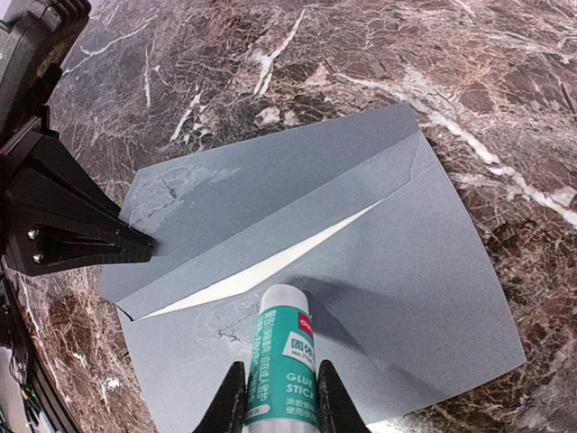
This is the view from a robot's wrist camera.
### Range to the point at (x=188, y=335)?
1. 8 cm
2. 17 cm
2. 17 cm

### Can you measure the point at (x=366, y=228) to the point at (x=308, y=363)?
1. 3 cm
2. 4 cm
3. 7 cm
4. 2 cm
3. 7 cm

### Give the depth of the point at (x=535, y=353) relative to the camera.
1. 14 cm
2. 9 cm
2. 9 cm

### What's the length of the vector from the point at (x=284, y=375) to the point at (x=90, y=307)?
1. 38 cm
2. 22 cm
2. 22 cm

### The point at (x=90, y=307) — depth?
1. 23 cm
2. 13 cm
1. 23 cm

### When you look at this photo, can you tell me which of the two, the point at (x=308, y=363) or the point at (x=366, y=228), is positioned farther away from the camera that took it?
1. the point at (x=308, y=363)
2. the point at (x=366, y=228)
2. the point at (x=366, y=228)

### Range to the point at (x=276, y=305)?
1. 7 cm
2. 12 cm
2. 12 cm

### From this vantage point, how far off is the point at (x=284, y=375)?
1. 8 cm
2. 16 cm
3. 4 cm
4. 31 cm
1. 8 cm

